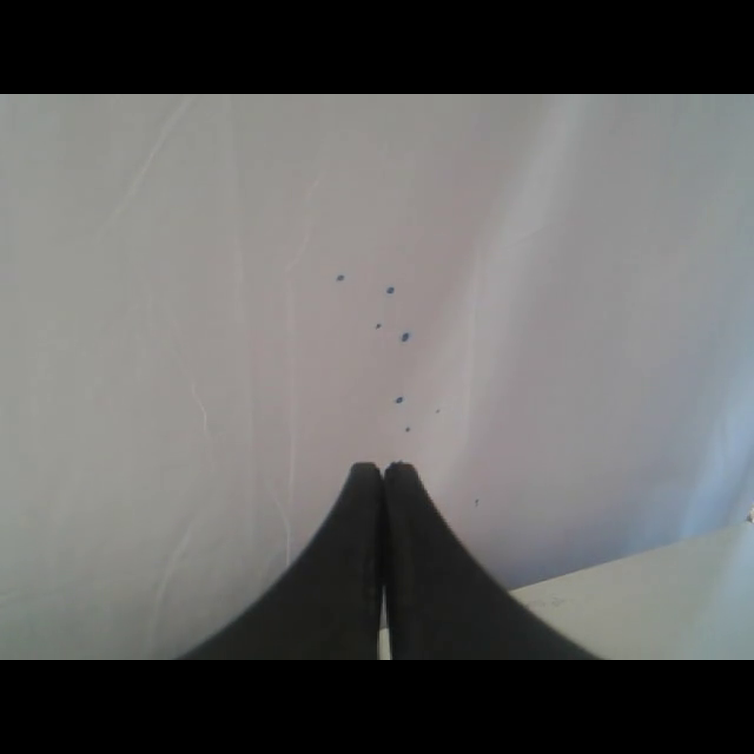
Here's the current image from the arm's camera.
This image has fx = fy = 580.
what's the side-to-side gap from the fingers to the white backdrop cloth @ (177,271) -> Close to 16.9 cm left.
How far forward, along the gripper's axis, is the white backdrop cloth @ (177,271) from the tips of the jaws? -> The white backdrop cloth @ (177,271): 38.2 cm.
